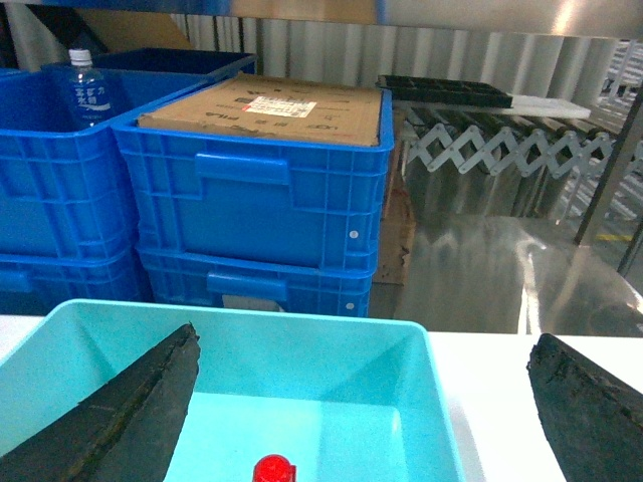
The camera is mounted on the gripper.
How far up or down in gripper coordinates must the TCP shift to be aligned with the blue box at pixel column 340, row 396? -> 24.6 centimeters down
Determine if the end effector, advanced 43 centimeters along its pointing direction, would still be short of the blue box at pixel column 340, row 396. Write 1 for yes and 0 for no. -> 0
